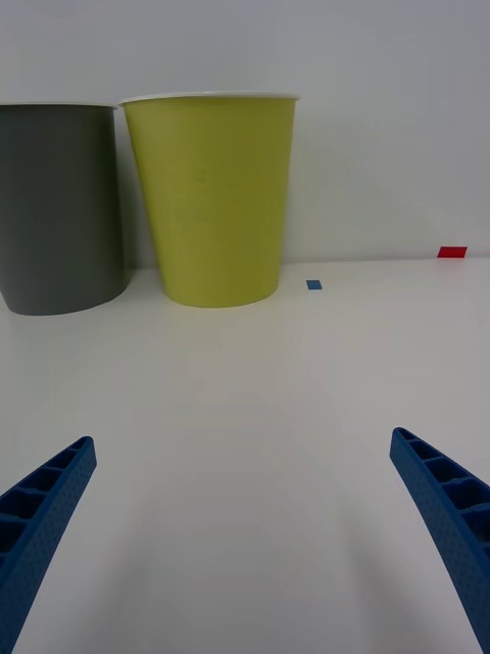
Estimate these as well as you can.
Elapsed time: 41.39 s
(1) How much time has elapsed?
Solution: 41.39 seconds
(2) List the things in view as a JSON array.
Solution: ["dark gray container", "yellow-green container", "small blue piece", "small red piece", "white surface", "white wall", "blue gripper fingers"]
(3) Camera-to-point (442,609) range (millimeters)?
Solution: Approximately 181 mm.
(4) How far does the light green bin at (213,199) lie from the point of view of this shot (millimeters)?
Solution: It's 437 mm away.
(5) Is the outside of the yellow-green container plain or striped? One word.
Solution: Plain
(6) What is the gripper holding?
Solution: The gripper isn't holding anything.
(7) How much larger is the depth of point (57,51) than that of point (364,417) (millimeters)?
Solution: By about 218 mm.
